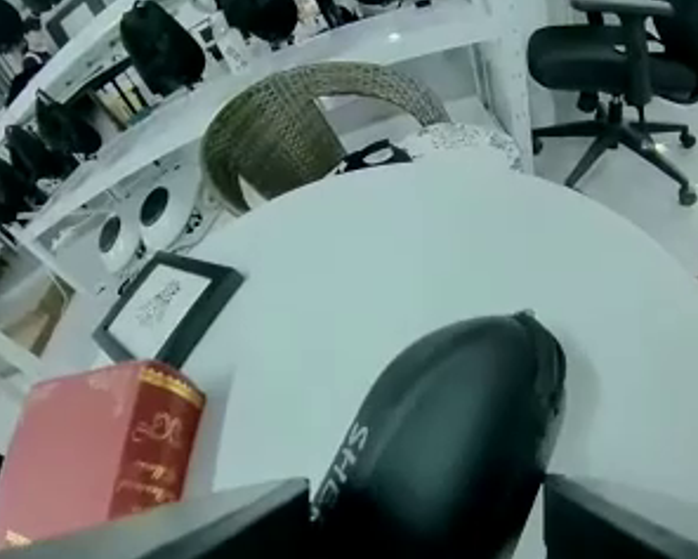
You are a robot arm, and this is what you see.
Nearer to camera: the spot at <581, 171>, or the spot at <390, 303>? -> spot at <390, 303>
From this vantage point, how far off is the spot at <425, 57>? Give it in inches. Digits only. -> 54.7
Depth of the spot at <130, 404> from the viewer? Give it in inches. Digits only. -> 6.8
